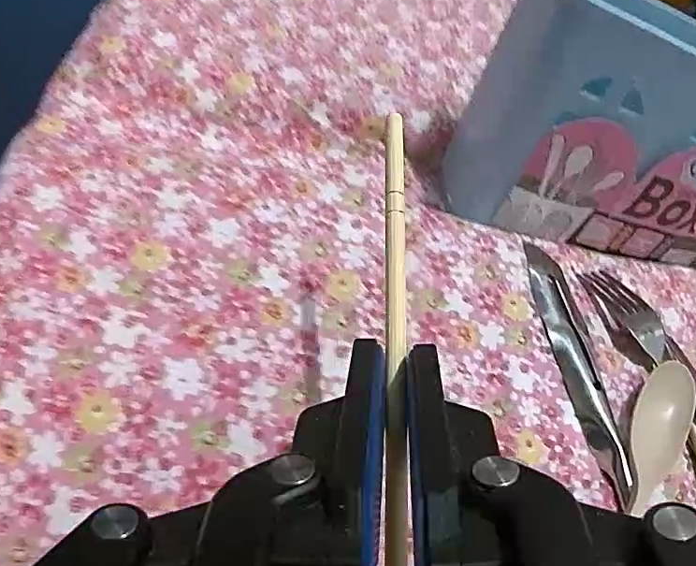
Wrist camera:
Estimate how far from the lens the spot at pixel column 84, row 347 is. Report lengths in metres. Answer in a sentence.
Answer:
The camera sees the spot at pixel column 84, row 347 at a depth of 0.162 metres.
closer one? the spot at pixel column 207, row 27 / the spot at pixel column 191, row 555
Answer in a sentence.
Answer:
Comparing the spot at pixel column 207, row 27 with the spot at pixel column 191, row 555, the nearer to the camera is the spot at pixel column 191, row 555.
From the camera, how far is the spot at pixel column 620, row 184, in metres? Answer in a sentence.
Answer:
Seen from the camera, the spot at pixel column 620, row 184 lies at a depth of 0.231 metres.
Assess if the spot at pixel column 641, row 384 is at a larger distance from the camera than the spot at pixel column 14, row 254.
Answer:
yes
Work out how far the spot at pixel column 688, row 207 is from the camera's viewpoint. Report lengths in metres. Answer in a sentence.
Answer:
In camera coordinates, the spot at pixel column 688, row 207 has a depth of 0.238 metres.
